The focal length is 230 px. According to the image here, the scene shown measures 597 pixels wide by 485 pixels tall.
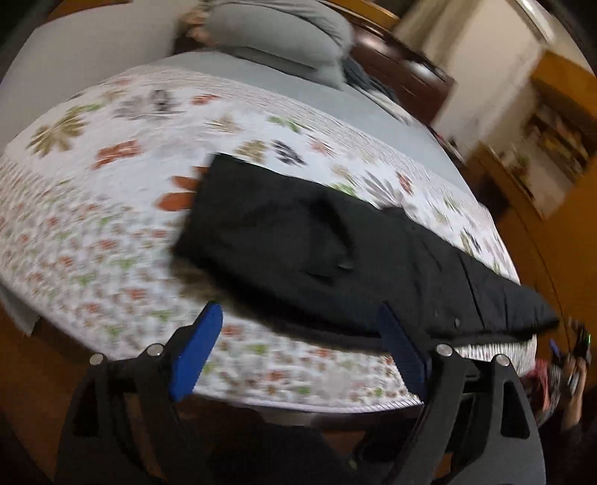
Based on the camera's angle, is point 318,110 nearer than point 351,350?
No

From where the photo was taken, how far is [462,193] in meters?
0.831

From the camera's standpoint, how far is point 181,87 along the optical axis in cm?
44.6

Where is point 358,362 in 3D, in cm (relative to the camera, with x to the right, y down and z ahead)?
(6.8, 13.5, 23.5)

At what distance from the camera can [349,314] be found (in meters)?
0.219

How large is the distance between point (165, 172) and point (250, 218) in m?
0.152

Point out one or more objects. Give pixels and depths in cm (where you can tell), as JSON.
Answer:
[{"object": "dark wooden headboard", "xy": [403, 82], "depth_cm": 142.4}, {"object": "floral quilt", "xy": [93, 194]}, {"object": "black pants", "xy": [335, 254], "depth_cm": 25.9}]

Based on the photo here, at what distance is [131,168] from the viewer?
0.237 m

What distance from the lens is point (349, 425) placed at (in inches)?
8.18

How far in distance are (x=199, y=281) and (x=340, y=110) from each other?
2.848 ft

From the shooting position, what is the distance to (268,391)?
0.185 metres

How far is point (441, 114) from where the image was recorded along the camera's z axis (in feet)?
5.312

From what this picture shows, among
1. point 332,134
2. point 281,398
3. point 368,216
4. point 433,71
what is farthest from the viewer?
point 433,71

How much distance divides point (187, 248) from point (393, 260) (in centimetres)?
25.7

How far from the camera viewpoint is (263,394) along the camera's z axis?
182mm

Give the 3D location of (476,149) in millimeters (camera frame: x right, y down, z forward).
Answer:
(1953, -1064, 1812)

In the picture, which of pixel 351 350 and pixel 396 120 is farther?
pixel 396 120

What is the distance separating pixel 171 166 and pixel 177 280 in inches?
6.81
